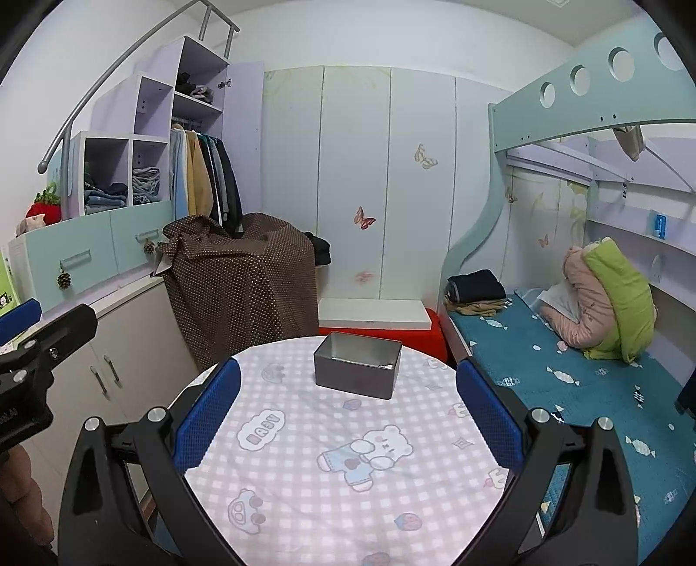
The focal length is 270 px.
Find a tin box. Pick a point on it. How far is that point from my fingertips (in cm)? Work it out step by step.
Where the fingertips would meet: pixel (349, 357), depth ≈ 12.9 cm
Tin box: pixel (358, 365), depth ≈ 43.1 cm
Ahead = object depth - fingertip depth = 43.1 - 12.9 = 30.2 cm
Right of the fingertips ≈ 1.6 cm
Down from the fingertips ≈ 9.8 cm
Straight-line distance = √(ahead² + right² + down²) = √(30.2² + 1.6² + 9.8²) = 31.8 cm
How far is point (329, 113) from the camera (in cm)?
133.8
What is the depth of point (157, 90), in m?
0.77
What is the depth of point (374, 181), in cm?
145.9
